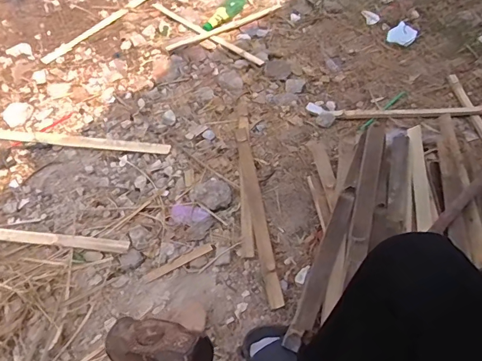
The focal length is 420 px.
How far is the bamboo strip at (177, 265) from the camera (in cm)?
93.5
